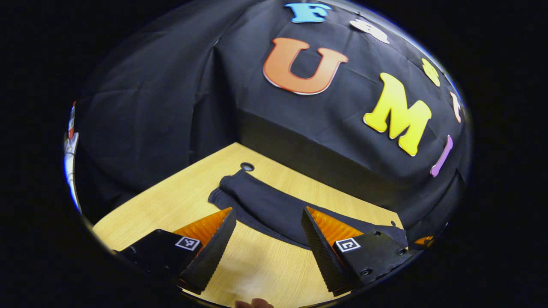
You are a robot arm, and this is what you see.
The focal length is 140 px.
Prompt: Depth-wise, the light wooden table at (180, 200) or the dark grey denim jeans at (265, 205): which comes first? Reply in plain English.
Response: The light wooden table is nearer.

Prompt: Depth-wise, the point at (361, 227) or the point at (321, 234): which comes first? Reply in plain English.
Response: The point at (321, 234) is nearer.

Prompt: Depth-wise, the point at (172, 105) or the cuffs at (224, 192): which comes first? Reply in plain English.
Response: The cuffs at (224, 192) is nearer.

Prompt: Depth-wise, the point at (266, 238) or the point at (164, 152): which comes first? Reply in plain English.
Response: The point at (266, 238) is nearer.

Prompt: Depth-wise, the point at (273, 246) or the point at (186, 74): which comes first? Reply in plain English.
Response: The point at (273, 246) is nearer.

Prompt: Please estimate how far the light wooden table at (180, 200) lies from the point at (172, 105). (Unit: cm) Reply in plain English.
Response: About 46.8cm apart.

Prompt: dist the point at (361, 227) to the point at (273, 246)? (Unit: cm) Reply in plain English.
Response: roughly 36.6cm

